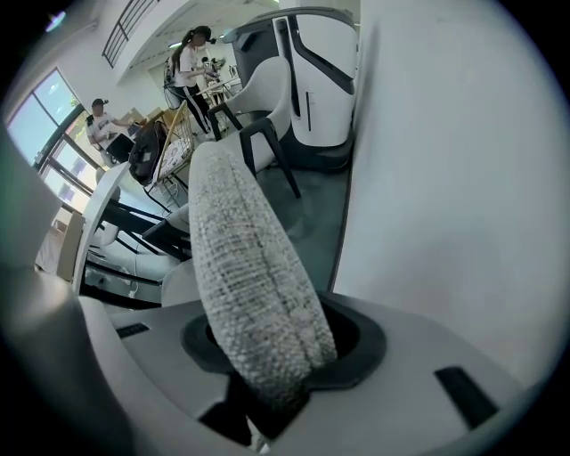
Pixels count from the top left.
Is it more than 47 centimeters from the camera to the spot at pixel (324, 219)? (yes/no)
Yes.
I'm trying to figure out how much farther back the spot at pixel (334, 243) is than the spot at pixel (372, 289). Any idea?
53.2 centimeters.
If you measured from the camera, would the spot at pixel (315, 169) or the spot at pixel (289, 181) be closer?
The spot at pixel (289, 181).
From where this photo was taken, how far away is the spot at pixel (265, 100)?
54.4 centimeters.
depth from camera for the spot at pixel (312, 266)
78.4 centimeters.
